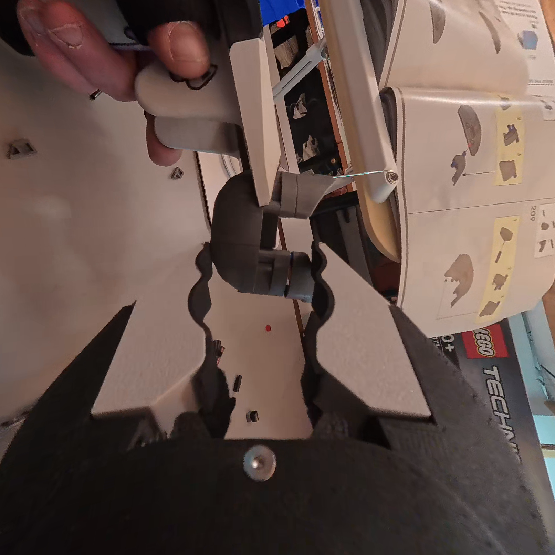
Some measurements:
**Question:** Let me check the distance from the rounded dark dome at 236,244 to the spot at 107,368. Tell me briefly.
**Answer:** Best guess: 3.1 inches.

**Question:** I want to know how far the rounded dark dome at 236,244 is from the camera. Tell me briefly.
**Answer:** Roughly 5.2 inches from the viewpoint.

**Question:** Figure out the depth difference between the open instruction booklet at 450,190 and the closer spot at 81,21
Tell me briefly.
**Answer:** About 5.9 inches further away.

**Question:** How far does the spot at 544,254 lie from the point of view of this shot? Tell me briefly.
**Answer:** It's about 12.1 inches away.

